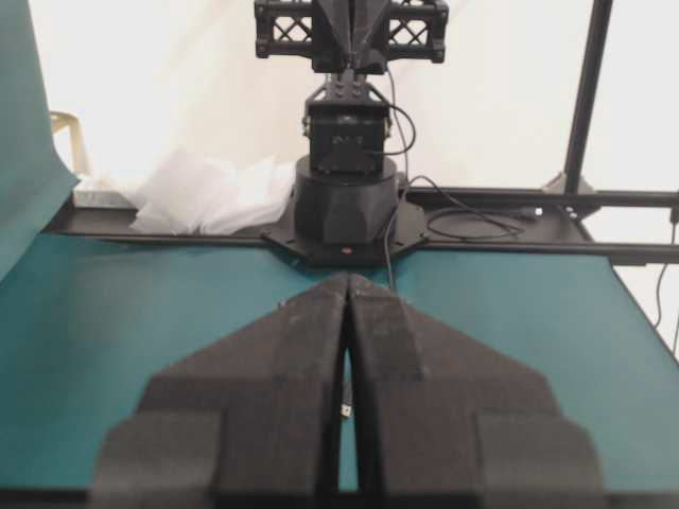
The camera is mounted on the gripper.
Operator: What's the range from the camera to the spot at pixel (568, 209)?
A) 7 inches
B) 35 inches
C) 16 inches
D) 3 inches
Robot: B
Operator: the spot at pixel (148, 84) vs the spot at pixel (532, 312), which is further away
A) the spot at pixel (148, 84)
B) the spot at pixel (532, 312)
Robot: A
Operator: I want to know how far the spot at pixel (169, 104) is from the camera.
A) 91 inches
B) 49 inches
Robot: B
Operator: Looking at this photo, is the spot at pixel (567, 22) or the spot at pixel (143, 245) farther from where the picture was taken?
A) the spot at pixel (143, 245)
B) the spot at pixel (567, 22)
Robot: B
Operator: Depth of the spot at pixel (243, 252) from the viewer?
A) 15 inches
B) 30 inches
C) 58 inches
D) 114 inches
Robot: B
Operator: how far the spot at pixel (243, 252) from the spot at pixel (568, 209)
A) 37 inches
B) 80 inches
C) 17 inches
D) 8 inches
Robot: C
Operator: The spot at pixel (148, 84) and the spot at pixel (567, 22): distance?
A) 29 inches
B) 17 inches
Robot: A
